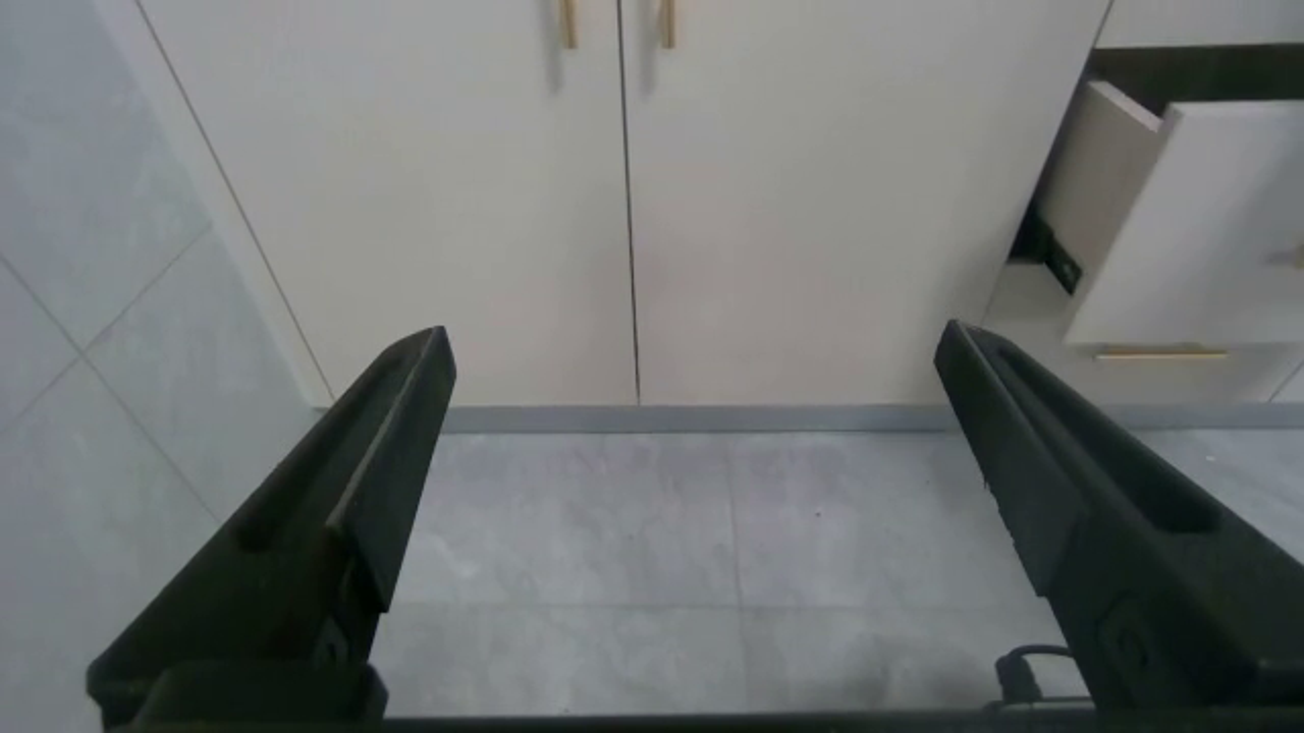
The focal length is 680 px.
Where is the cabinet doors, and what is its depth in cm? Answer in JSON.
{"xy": [816, 184], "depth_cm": 68.9}
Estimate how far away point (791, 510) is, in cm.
93.5
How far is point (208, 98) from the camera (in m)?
0.63
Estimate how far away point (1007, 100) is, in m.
0.63
